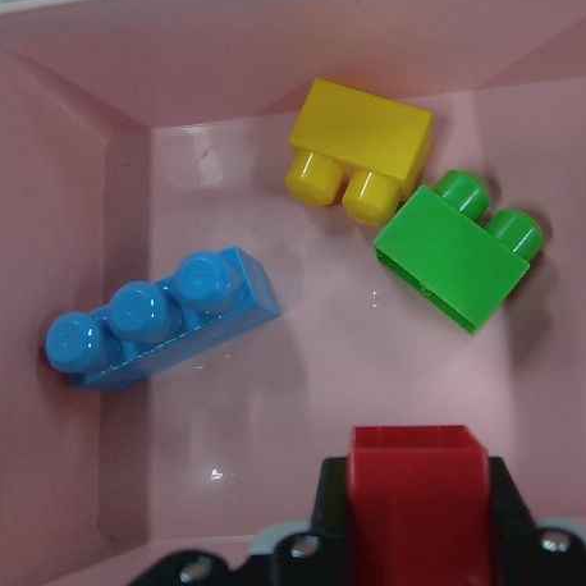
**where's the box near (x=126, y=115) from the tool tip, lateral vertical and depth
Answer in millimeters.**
Left 144 millimetres, up 128 millimetres, forward 178 millimetres.

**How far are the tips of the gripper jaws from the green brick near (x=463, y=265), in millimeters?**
About 132 millimetres.

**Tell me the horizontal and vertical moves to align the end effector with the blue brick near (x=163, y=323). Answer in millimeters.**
Left 100 millimetres, up 28 millimetres.

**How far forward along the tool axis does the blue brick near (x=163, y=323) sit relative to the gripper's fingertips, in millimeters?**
About 99 millimetres.

